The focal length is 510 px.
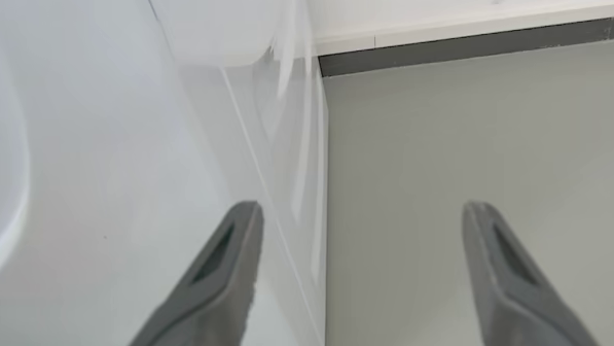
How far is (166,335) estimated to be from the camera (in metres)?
0.08

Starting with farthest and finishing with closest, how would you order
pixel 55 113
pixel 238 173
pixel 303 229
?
pixel 303 229 > pixel 238 173 > pixel 55 113

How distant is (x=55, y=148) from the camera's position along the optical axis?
265 millimetres

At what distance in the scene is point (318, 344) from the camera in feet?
1.66

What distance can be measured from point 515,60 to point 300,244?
0.60m

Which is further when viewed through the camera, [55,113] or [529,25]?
[529,25]

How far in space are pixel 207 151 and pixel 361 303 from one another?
14.87 inches

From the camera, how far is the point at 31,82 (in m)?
0.24

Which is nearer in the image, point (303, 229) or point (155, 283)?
point (155, 283)

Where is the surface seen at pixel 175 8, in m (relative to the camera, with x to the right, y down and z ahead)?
(-0.060, -0.075, 0.239)

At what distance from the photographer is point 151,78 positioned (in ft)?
0.77

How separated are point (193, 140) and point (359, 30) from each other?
0.68 metres

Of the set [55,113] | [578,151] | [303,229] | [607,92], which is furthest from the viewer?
[607,92]

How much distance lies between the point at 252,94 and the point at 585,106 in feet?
1.97

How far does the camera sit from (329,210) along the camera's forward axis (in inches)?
27.80

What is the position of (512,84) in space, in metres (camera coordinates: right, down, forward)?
(0.340, -0.147, 0.815)

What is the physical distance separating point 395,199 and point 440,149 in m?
0.12

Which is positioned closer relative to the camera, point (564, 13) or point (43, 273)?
point (43, 273)

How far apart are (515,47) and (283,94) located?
574 millimetres

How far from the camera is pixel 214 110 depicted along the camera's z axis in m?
0.28

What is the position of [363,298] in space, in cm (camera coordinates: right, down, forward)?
(6.7, 14.7, 59.0)

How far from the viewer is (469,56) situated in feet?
2.92

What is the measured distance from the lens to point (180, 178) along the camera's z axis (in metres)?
0.28
